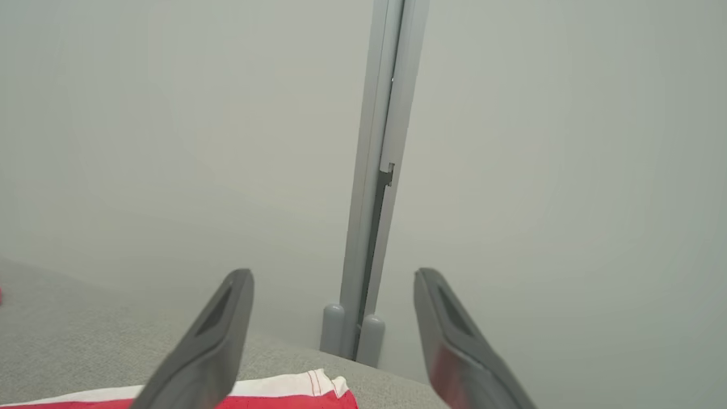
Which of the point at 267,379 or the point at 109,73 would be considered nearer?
the point at 267,379

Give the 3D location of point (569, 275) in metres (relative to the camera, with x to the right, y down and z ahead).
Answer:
(0.284, 0.099, 0.566)

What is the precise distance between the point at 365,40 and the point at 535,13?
0.209m

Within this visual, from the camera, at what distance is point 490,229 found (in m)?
0.582

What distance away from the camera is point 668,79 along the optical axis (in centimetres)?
48.7

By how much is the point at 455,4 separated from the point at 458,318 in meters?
0.525

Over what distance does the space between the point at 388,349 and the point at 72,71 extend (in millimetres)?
760

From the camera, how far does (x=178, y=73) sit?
646mm

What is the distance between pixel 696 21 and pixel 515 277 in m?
0.355

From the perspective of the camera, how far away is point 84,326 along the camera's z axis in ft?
1.144

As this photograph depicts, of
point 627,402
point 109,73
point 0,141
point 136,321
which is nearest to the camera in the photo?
point 136,321

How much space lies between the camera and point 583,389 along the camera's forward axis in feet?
1.963

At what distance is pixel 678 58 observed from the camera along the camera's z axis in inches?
18.87

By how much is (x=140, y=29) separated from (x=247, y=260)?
1.381ft

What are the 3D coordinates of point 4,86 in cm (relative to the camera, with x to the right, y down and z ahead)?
(-72.3, -24.1, 75.0)

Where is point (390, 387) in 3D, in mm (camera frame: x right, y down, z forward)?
(25, 164, 346)

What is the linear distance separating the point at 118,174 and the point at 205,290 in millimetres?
278

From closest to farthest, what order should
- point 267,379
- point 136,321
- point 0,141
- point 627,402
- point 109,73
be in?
point 267,379, point 136,321, point 627,402, point 109,73, point 0,141

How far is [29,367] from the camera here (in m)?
0.282

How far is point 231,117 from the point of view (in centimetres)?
64.2

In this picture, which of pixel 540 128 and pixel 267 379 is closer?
pixel 267 379

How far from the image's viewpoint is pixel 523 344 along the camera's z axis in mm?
609

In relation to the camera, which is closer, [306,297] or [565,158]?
[565,158]
